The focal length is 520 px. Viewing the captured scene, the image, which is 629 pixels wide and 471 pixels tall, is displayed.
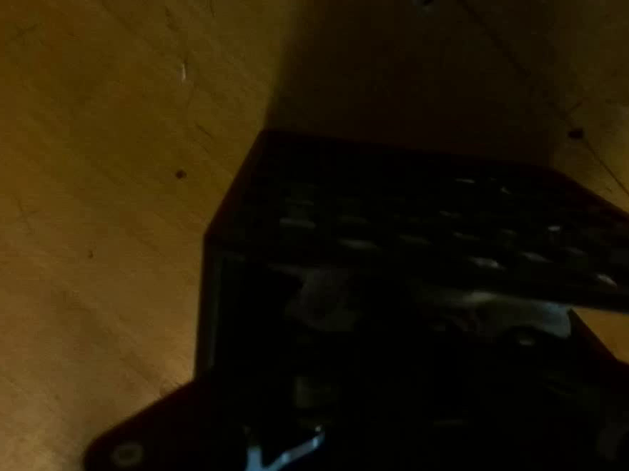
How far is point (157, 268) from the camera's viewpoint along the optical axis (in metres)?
0.266

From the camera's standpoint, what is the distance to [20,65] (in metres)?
0.227

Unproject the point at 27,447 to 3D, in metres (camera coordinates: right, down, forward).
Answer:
(-0.177, 0.131, 0.315)

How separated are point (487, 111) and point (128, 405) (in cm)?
24.9

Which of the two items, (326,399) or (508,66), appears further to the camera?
(508,66)

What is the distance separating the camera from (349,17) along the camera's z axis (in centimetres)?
21.9

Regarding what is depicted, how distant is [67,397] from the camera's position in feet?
0.982

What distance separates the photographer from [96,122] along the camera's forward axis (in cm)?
23.7

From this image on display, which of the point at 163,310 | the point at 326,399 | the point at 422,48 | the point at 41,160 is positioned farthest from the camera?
the point at 163,310

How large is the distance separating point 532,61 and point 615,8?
0.035 metres

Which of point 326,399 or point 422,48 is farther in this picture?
point 422,48

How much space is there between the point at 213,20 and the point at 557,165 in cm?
16.4

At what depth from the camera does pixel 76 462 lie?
31.8cm

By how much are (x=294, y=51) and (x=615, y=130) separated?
0.143 metres

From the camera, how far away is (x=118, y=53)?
225mm

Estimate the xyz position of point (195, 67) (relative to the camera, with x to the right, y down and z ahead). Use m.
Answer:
(-0.052, -0.074, 0.227)

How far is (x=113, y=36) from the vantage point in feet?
0.729
